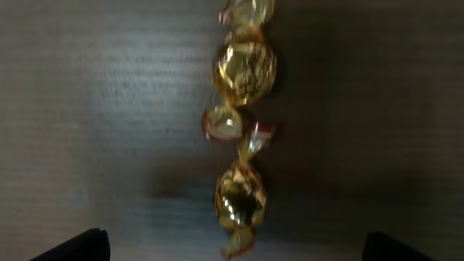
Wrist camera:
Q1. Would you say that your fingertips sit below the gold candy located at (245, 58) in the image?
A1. Yes.

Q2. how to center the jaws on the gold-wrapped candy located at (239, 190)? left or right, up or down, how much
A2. Left by 0 mm, up by 10 mm.

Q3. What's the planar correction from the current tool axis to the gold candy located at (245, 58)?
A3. Right by 1 mm, up by 57 mm.

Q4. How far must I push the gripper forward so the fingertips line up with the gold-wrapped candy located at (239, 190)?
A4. About 11 mm.

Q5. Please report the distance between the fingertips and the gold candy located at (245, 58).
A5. About 61 mm.

